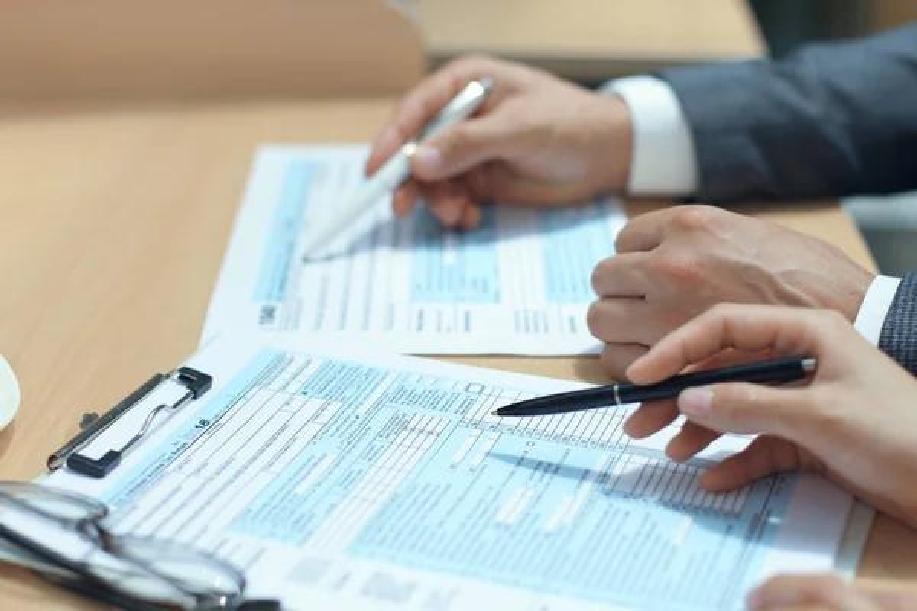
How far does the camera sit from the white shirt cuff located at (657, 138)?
922 mm
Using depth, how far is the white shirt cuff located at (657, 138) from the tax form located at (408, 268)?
173 mm
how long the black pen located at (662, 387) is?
142 mm
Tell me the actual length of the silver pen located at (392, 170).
145 mm
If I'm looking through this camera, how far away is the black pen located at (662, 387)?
683 mm
